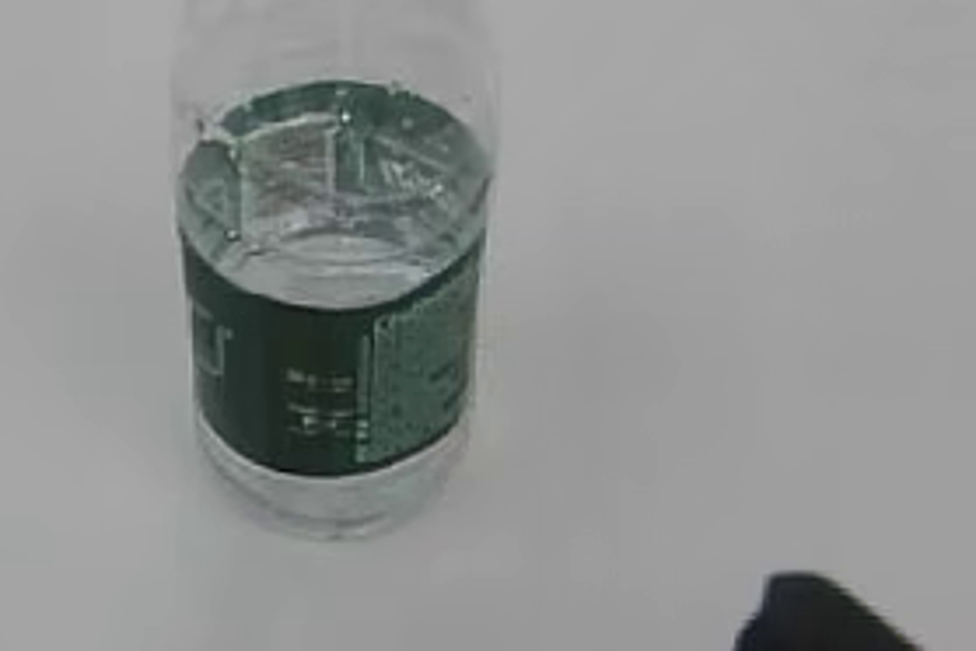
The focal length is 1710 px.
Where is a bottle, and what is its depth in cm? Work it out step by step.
Location: (337, 64)
Opposite edges: (176, 119), (494, 119)
Size in pixels = 494 - 176 = 318 px
True size ≈ 5.8 cm
Distance from the camera = focal length × true size / size in pixels = 1710 × 5.8 / 318 = 31.2 cm
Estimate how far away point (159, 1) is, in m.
0.490
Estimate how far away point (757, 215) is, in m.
0.431
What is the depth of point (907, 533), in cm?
37.1
